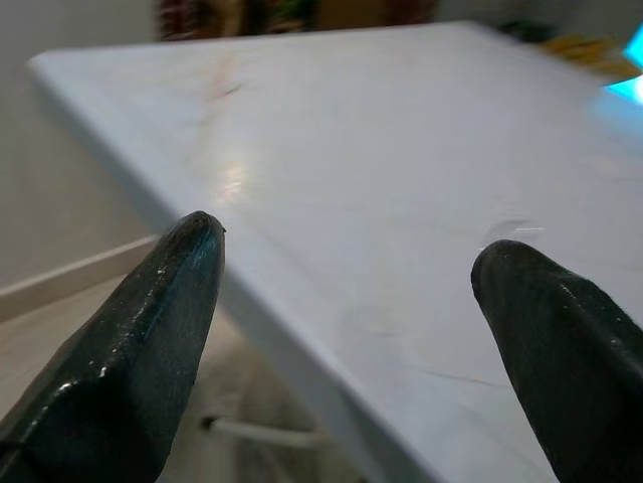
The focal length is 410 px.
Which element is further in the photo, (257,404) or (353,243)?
(257,404)

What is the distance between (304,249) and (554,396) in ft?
0.50

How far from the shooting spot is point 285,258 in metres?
0.21

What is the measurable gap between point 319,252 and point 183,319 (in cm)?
14.2

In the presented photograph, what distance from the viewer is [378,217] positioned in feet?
0.81

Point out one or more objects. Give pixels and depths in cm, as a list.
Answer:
- tabletop [332,151]: 29.2 cm

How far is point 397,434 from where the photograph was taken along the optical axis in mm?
148

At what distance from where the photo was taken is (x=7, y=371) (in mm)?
810

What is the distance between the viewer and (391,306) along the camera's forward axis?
0.20 m

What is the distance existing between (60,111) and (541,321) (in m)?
0.33

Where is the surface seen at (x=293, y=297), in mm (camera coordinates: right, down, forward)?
(-13, 29, 189)

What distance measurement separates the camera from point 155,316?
6.4 centimetres

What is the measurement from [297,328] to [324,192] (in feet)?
0.34

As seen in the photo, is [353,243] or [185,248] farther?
[353,243]

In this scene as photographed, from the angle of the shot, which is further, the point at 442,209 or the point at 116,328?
the point at 442,209

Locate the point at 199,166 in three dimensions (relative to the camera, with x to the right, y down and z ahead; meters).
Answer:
(-0.075, -0.042, 0.250)

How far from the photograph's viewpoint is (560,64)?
82.3 cm

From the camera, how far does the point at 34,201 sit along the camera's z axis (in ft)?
2.62
